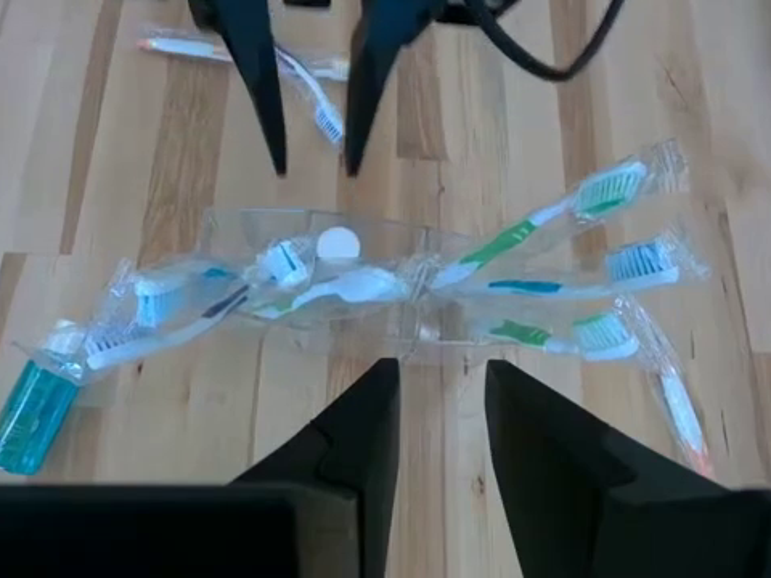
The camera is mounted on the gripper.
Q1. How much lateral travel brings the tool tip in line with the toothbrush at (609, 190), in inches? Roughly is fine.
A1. right 3

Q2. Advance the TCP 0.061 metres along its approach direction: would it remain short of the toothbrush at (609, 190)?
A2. Yes.

